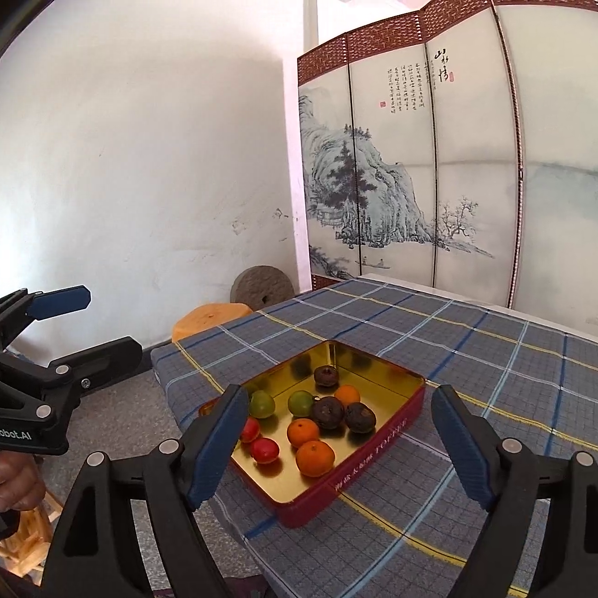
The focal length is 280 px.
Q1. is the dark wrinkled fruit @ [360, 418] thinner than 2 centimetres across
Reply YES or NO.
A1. NO

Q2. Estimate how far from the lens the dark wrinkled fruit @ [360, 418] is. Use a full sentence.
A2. Looking through the camera, the dark wrinkled fruit @ [360, 418] is about 30.9 centimetres away.

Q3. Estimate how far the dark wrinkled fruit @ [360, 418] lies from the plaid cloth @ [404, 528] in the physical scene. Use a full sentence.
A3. The 3D distance between the plaid cloth @ [404, 528] and the dark wrinkled fruit @ [360, 418] comes to 13.9 centimetres.

